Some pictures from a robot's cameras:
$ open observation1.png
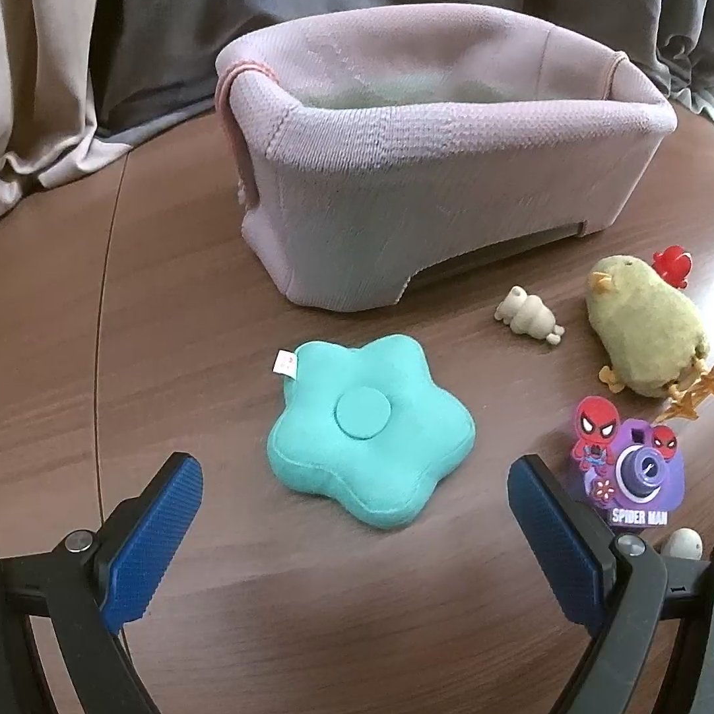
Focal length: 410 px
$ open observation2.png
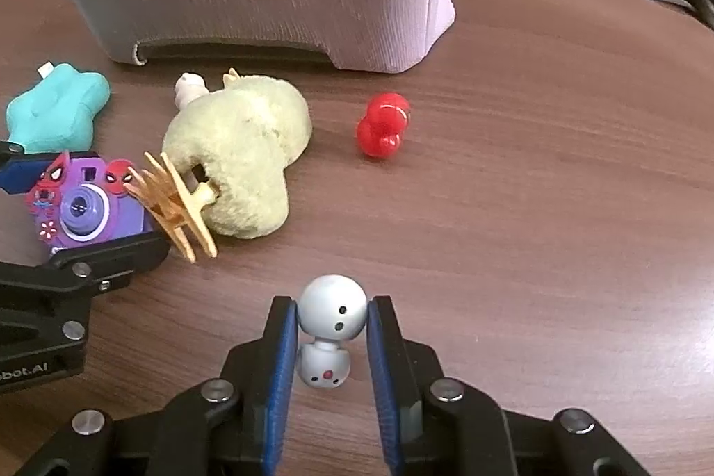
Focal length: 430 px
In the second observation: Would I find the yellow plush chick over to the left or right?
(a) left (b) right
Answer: (a)
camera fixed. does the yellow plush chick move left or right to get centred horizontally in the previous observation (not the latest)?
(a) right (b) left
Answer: (b)
